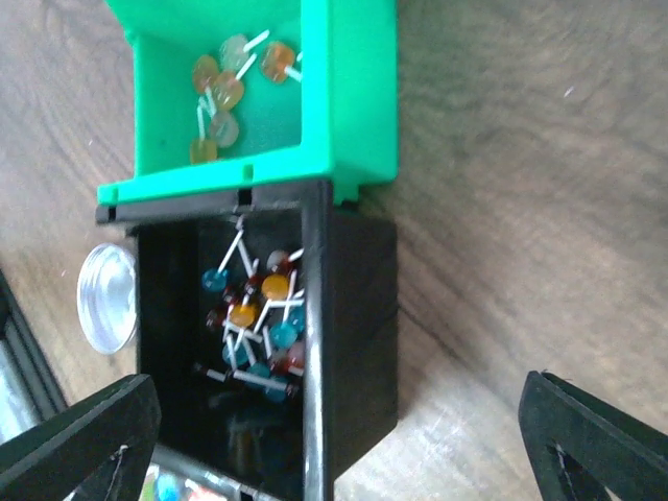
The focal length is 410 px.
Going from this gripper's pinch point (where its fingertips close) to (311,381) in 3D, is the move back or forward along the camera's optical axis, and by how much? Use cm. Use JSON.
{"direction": "forward", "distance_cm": 3.7}

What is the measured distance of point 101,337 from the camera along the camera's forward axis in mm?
344

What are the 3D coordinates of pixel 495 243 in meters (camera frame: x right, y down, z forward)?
(0.071, -0.003, 0.177)

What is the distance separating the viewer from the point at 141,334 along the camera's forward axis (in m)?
0.242

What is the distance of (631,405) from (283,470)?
0.440 ft

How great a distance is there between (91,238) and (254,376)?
0.230 m

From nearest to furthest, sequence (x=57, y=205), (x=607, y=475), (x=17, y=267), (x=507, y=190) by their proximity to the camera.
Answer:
(x=607, y=475) → (x=507, y=190) → (x=57, y=205) → (x=17, y=267)

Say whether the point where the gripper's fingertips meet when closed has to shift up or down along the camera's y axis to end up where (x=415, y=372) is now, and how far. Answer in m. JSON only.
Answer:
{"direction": "down", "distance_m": 0.024}

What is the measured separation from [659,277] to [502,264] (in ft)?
0.176

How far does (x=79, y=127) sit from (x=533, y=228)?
1.289 feet

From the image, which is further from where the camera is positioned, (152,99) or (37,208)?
(37,208)

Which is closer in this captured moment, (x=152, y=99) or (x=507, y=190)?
(x=507, y=190)

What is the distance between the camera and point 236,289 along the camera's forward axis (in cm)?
24.9

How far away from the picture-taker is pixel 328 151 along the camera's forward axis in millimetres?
131

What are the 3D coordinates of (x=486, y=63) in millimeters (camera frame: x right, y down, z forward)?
(69, -84, 180)

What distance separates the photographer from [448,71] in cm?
18.9

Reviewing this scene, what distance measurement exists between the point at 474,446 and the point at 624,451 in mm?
133

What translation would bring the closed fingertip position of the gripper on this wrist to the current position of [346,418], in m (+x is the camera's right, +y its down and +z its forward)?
(0.004, 0.029, 0.059)

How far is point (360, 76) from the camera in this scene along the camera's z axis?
6.66 inches

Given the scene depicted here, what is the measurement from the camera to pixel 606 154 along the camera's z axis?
0.508ft

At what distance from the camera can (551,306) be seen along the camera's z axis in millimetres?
164

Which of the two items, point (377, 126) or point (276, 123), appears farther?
point (276, 123)

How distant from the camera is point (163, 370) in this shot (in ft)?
0.820

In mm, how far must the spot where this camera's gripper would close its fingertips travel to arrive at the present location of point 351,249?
72

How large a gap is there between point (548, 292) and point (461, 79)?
4.02 inches

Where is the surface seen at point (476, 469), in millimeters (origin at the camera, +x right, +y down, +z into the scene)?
(64, 97, 179)

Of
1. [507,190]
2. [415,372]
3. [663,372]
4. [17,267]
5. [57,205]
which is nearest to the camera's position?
[663,372]
